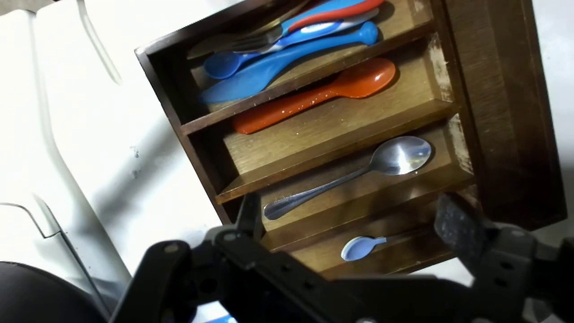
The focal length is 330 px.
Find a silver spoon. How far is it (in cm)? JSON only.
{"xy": [400, 156], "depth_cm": 33.0}
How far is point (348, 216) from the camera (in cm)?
33.1
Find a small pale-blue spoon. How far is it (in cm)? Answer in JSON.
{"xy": [358, 248], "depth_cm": 36.2}
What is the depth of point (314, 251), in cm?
36.3
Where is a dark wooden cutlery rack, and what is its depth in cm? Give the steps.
Location: (509, 112)
Endpoints: (189, 157), (547, 100)
Apparent span = √((547 - 189)² + (157 - 100)²) = 363 px
Real span ≈ 31.9 cm
Depth = focal length × real span / apparent span = 330 × 31.9 / 363 = 29.0 cm
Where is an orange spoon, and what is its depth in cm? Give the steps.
Location: (365, 80)
Endpoints: (238, 132), (396, 66)
Apparent span = √((396 - 238)² + (132 - 66)²) = 171 px
Real span ≈ 16.0 cm
Depth = focal length × real span / apparent span = 330 × 16.0 / 171 = 30.9 cm
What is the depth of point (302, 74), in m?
0.292
